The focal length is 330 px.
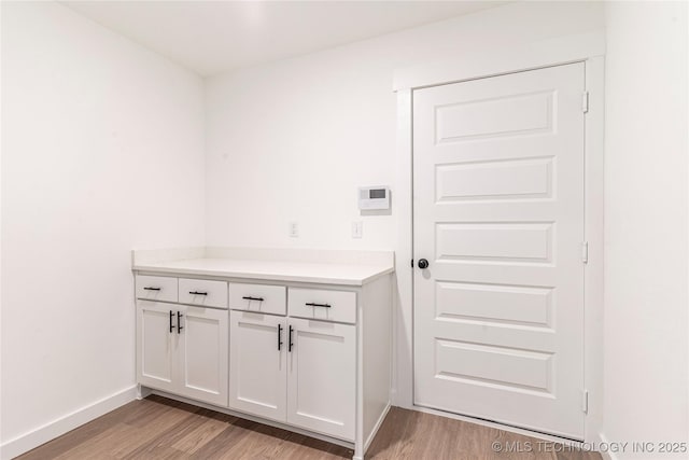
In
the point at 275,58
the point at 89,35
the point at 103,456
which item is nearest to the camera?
the point at 103,456

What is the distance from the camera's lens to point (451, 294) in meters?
2.02

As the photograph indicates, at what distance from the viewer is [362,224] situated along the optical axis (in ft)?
7.43

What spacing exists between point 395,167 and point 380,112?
39 centimetres

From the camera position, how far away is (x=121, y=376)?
2205 millimetres

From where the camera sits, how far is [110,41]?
7.06 ft

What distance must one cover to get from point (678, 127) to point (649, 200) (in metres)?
0.29

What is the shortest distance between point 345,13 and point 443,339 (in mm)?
2061

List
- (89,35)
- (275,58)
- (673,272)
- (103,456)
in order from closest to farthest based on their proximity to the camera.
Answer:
1. (673,272)
2. (103,456)
3. (89,35)
4. (275,58)

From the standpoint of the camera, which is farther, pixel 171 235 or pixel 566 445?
pixel 171 235

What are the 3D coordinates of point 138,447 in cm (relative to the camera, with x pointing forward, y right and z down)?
(176, -109, 115)

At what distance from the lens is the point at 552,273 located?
1.81 m

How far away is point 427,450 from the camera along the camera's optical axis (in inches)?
67.8

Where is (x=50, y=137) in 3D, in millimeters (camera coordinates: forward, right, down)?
(1845, -1630, -513)

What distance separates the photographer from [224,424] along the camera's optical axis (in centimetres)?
197

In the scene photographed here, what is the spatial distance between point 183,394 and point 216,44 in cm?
236

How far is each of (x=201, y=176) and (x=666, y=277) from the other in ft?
9.63

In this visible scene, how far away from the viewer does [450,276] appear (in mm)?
2025

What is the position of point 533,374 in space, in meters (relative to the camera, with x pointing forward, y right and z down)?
(1.84, 1.05, 0.80)

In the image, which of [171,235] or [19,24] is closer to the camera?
[19,24]

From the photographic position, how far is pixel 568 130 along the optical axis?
5.78 feet

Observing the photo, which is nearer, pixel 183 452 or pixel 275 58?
pixel 183 452

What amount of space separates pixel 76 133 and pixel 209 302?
1.27 meters
